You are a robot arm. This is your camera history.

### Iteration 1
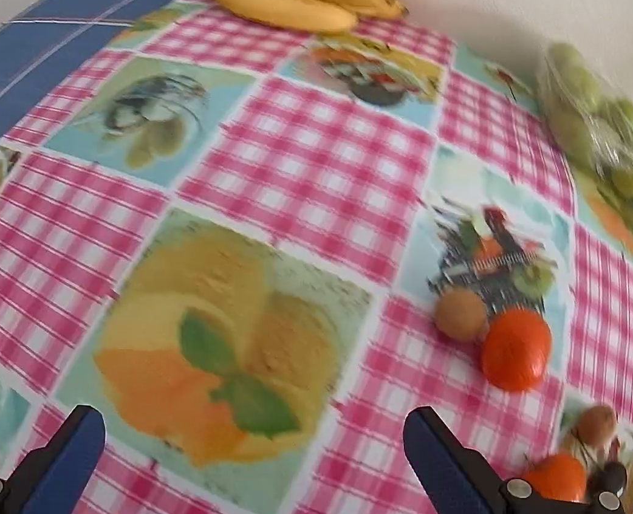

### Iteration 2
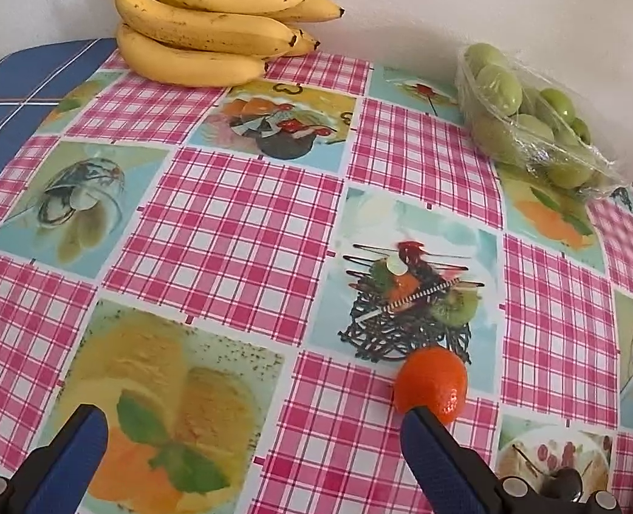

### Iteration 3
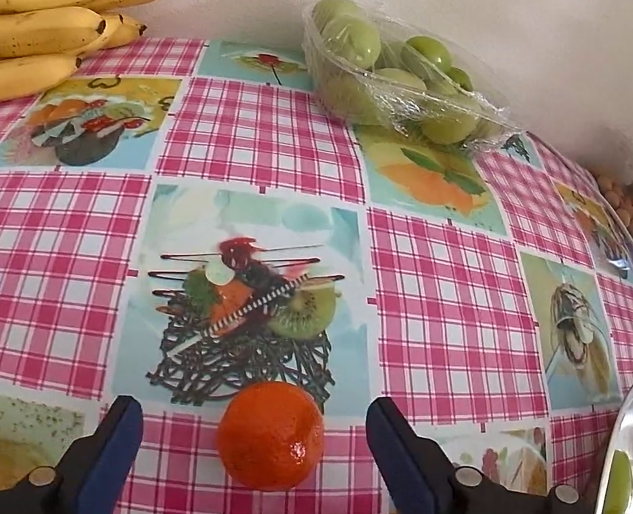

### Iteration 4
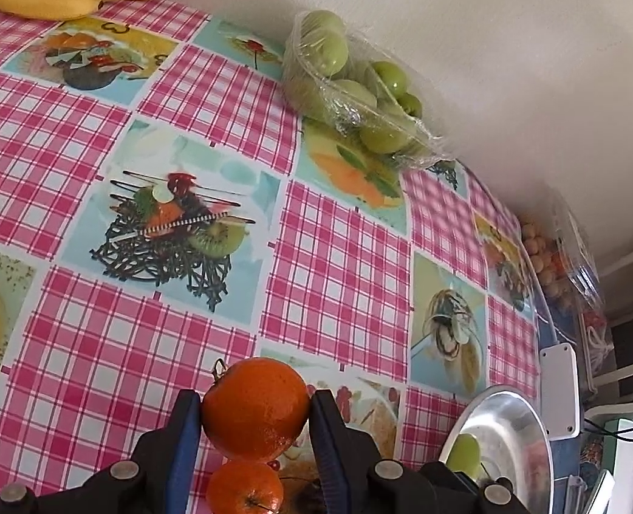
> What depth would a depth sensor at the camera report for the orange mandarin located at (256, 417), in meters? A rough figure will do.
about 0.10 meters
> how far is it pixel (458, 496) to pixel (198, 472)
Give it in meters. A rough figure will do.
about 0.14 meters
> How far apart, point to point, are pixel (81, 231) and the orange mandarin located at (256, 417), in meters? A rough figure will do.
about 0.15 meters
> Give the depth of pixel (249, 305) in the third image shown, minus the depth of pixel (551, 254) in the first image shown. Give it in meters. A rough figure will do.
-0.05 meters
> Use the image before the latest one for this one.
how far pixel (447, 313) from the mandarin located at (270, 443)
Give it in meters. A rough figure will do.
about 0.13 meters
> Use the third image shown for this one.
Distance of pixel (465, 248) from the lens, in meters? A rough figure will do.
about 0.24 meters
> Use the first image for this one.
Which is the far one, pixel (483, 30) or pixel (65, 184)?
pixel (483, 30)
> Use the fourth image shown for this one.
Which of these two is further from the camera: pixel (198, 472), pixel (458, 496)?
pixel (198, 472)
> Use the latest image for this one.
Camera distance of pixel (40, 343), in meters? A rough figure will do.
about 0.14 meters
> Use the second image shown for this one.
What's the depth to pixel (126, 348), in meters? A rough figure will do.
about 0.18 meters
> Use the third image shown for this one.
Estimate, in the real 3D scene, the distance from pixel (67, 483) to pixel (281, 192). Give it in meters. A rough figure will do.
about 0.18 meters
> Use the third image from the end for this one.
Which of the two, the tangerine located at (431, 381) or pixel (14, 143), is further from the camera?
pixel (14, 143)
